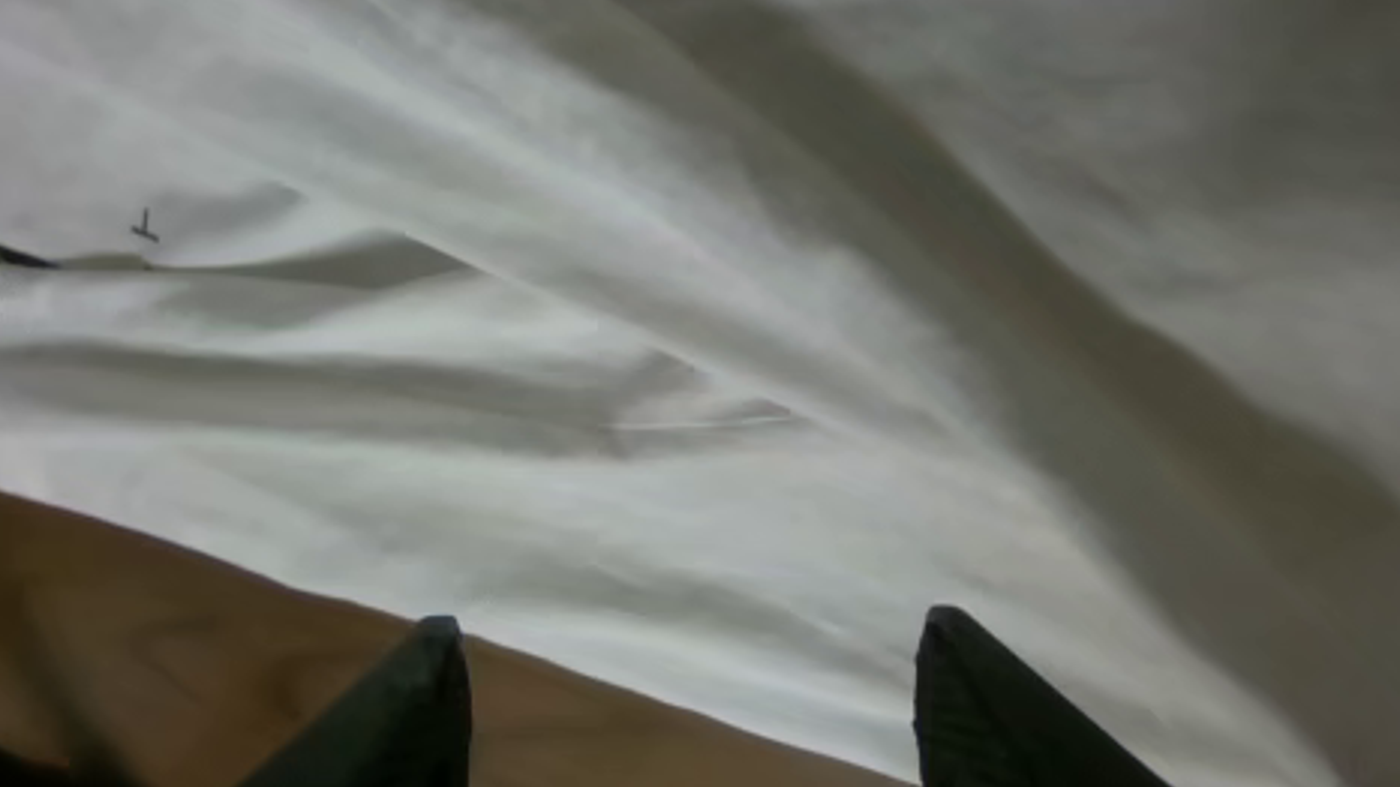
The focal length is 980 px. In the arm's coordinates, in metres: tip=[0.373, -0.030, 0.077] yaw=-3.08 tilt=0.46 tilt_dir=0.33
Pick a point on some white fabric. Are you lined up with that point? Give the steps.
White fabric: at (878, 205)
Where the gripper would land: (917, 291)
Offset right in the image ≈ -0.008 m
Offset up in the image ≈ 0.015 m
Image right, in the arm's axes = (cos(yaw), sin(yaw)) = (cos(-3.08), sin(-3.08)) = (-0.998, -0.062)
Image up, in the arm's axes = (-sin(yaw), cos(yaw)) = (0.062, -0.998)
Move = offset right * image right + offset up * image up = -0.008 * (-0.998, -0.062) + 0.015 * (0.062, -0.998) = (0.009, -0.014) m
New position = tip + move = (0.373, -0.030) + (0.009, -0.014) = (0.382, -0.044) m
Distance to move = sqrt(0.009^2 + (-0.014)^2) = 0.017 m
Lined up (within 0.02 m)? 0.017 < 0.02, so yes
